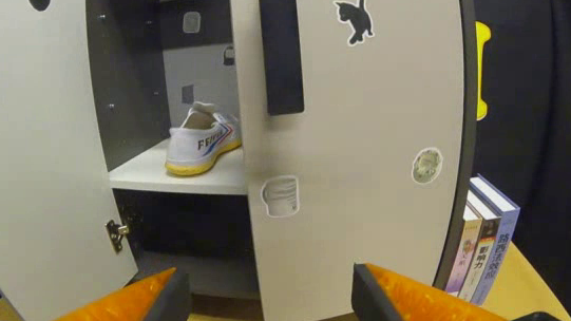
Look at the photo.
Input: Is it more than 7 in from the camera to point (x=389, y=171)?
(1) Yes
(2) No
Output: 1
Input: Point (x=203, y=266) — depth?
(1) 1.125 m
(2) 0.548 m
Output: 2
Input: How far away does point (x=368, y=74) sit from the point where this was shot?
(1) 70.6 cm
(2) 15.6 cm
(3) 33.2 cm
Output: 3
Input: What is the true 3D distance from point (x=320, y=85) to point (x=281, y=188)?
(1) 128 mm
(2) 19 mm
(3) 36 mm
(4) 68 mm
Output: 1
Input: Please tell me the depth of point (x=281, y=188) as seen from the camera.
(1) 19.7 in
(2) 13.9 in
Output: 2
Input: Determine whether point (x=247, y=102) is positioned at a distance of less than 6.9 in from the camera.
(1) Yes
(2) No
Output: 2
